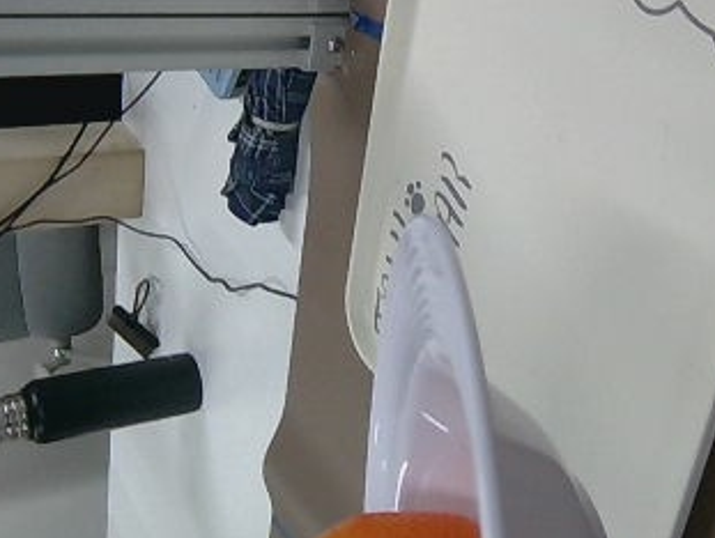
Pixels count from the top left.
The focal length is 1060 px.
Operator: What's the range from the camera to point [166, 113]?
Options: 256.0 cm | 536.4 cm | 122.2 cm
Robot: 122.2 cm
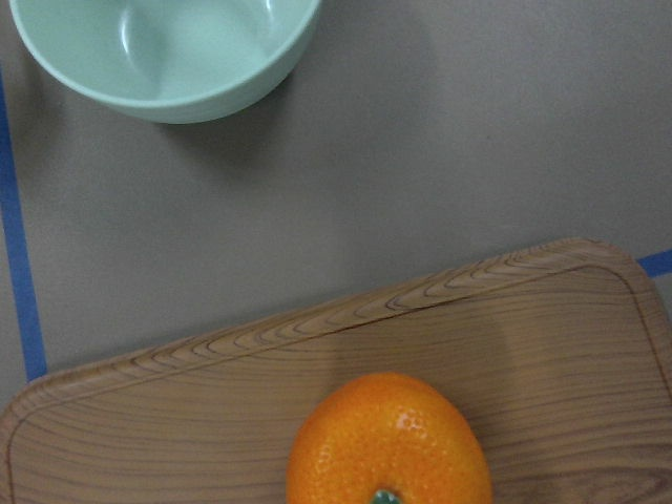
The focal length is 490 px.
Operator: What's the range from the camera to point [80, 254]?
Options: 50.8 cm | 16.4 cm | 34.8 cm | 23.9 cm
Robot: 23.9 cm
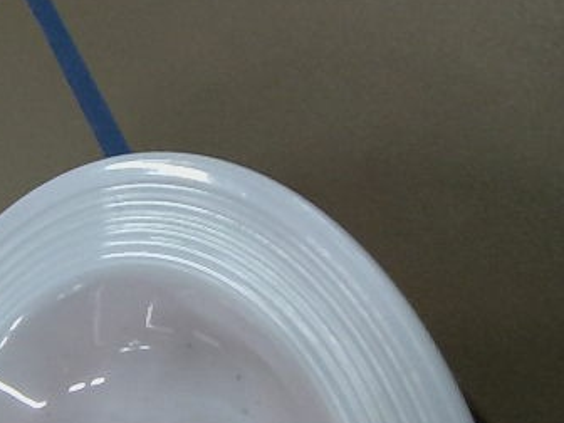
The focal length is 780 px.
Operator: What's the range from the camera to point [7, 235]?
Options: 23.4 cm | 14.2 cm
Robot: 23.4 cm
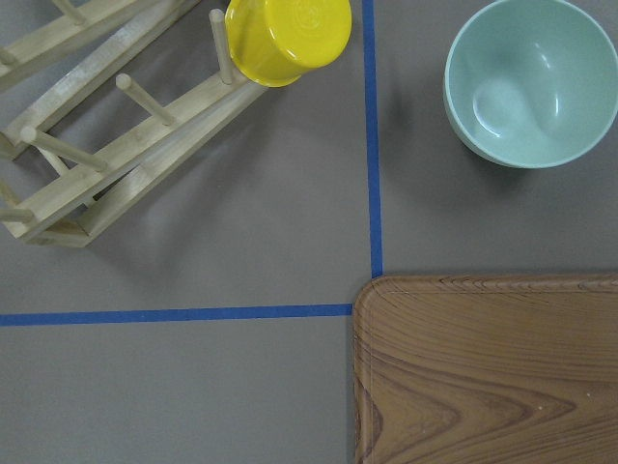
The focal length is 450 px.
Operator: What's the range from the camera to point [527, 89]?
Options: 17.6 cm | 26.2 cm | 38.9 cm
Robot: 38.9 cm
